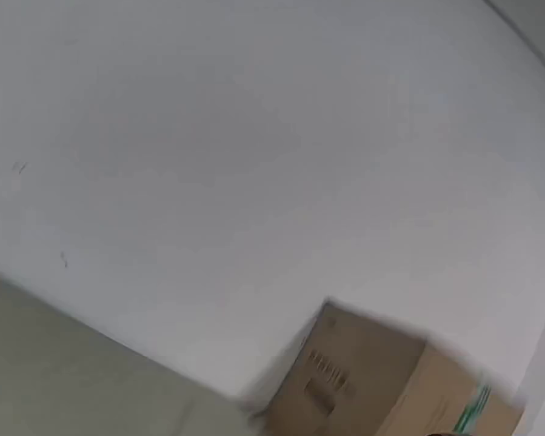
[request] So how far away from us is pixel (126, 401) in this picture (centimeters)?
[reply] 67.4 cm
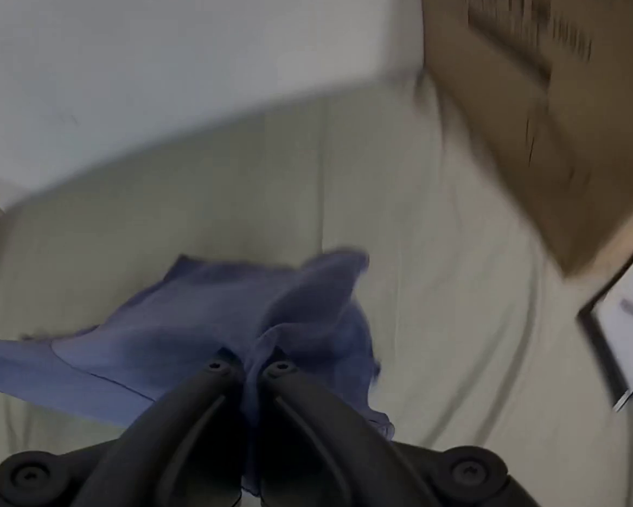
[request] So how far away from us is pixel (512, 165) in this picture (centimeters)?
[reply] 45.3 cm
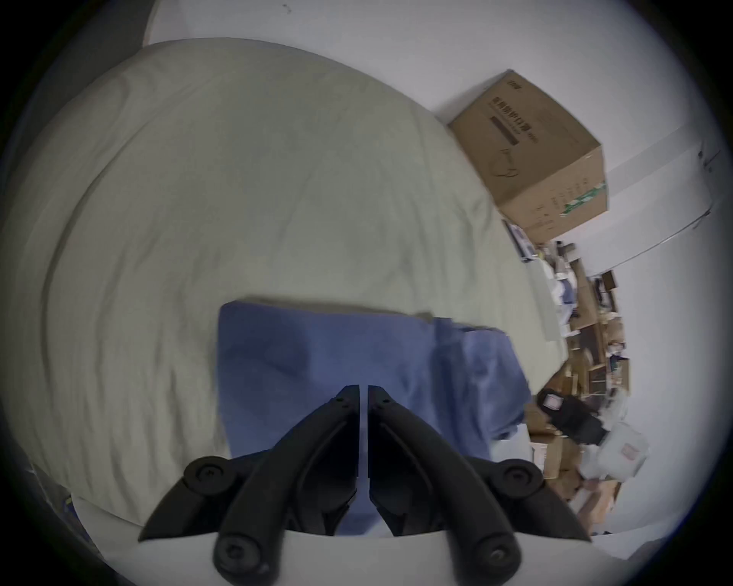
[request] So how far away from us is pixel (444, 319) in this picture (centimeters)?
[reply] 26.5 cm
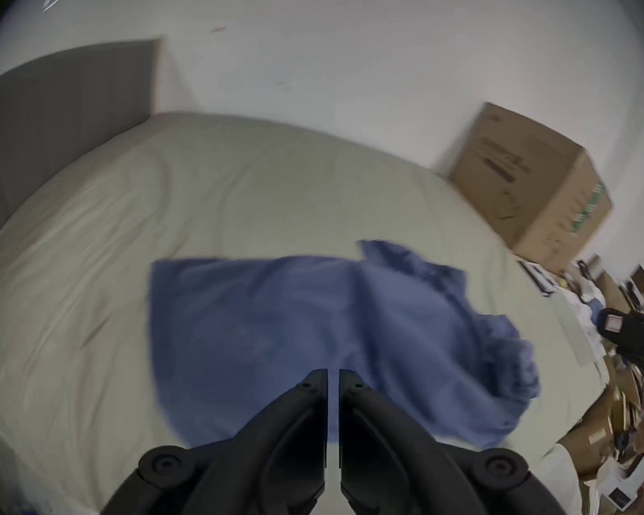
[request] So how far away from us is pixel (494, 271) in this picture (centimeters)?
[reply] 50.2 cm
